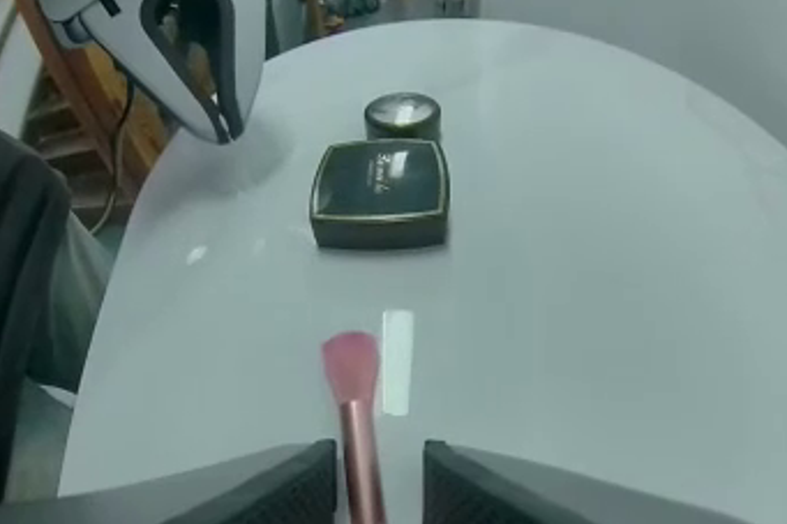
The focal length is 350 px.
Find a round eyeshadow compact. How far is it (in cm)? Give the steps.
Location: (398, 116)
Edge pixels: (365, 116), (439, 116)
Size in pixels = 439 - 365 = 74 px
True size ≈ 4.5 cm
Distance from the camera = focal length · true size / size in pixels = 350 · 4.5 / 74 = 21.3 cm
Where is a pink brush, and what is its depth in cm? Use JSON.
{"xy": [351, 358], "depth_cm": 12.5}
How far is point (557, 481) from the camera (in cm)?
10.4
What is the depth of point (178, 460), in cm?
11.0
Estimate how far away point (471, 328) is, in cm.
13.6
